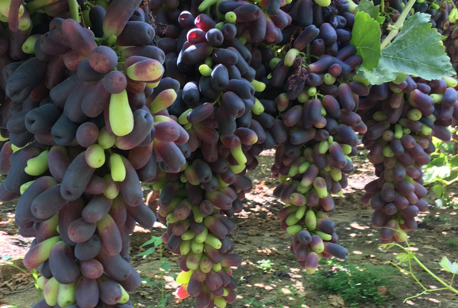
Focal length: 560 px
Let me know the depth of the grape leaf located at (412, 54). It's roughly 63.3 cm from the lens.
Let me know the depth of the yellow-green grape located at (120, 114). It's roughly 38.8 cm from the lens.
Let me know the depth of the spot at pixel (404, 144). It's roughly 67.4 cm from the lens.
